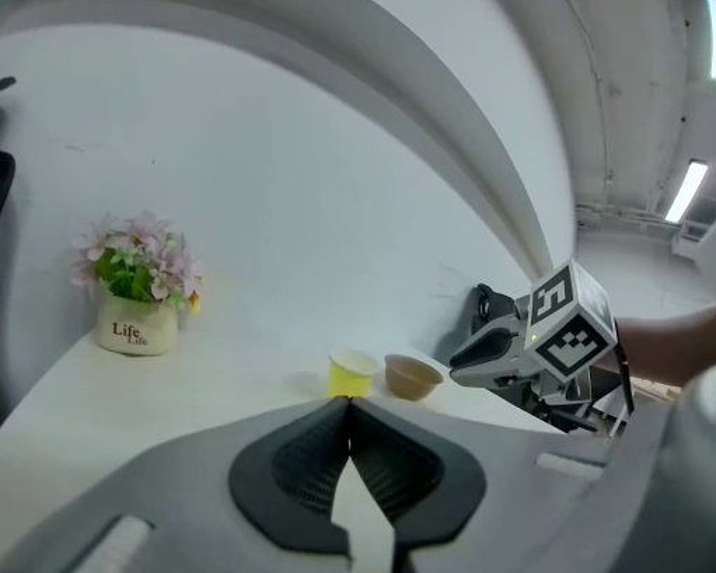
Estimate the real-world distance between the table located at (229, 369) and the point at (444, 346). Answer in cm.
84.2

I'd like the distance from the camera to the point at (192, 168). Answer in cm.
28.7

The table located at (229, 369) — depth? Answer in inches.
10.8

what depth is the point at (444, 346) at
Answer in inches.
34.3

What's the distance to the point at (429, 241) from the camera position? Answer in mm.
661

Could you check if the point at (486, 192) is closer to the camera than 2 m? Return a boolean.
True

